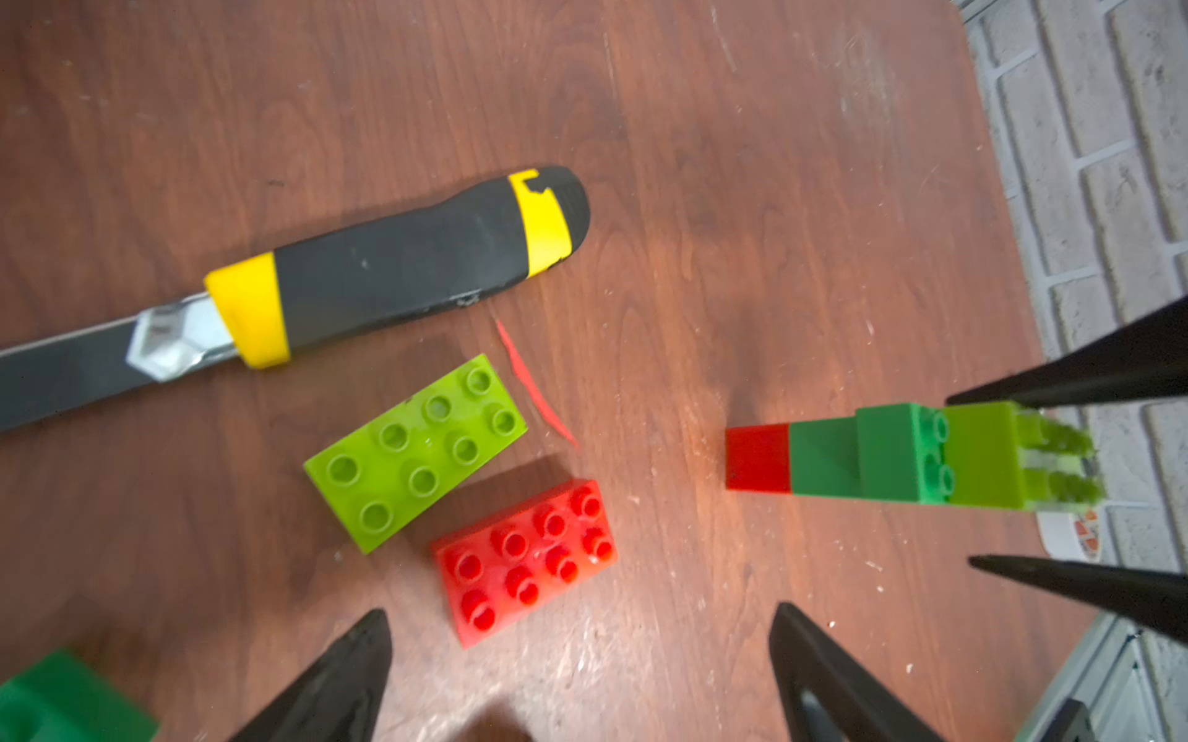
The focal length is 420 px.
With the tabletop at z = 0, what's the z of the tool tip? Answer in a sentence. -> The drop is 0.075 m.
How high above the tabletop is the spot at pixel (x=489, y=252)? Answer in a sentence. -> Its height is 0.017 m.
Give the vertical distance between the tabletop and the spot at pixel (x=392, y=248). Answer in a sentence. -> It's 0.016 m up.
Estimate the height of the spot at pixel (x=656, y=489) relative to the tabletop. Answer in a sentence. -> Its height is 0.000 m.
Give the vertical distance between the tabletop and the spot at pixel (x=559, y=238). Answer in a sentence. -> It's 0.016 m up.
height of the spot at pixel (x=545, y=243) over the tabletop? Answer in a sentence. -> Its height is 0.016 m.
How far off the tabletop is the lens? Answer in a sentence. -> It's 0.165 m up.
